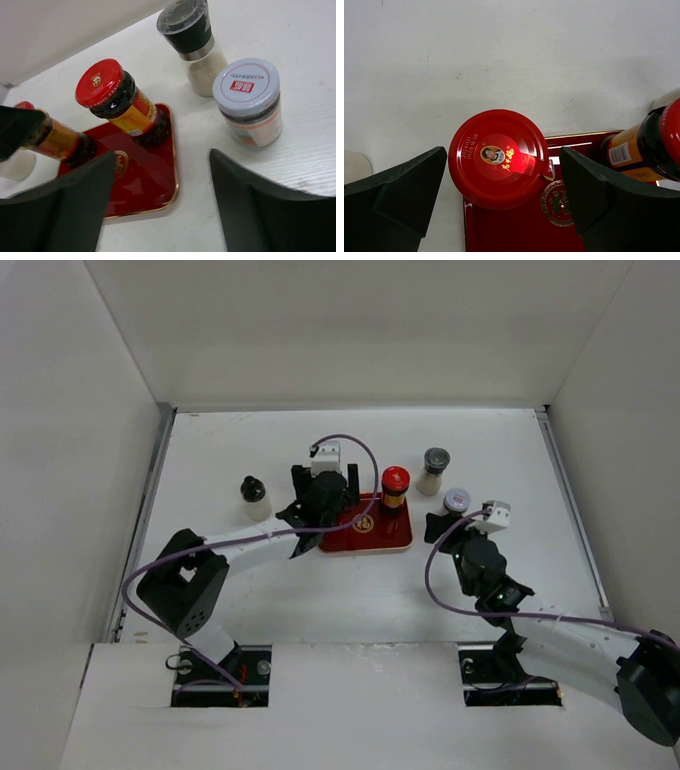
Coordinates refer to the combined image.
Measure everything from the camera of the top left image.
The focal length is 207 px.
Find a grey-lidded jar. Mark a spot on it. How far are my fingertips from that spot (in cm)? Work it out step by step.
Where the fingertips would meet: at (162, 154), depth: about 14.9 cm
Grey-lidded jar: at (247, 86), depth: about 19.1 cm
Forward = object depth - fingertip depth = 19.1 - 14.9 = 4.2 cm
Right of the fingertips: about 7.7 cm
Down from the fingertips: about -5.7 cm
Distance = sqrt(forward^2 + right^2 + down^2) = sqrt(4.2^2 + 7.7^2 + (-5.7)^2) = 10.5 cm
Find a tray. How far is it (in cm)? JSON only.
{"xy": [152, 189], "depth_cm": 29.3}
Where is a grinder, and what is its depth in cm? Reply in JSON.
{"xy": [192, 37], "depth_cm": 23.0}
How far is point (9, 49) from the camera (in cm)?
65.5
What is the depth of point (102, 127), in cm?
38.4
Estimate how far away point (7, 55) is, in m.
0.674
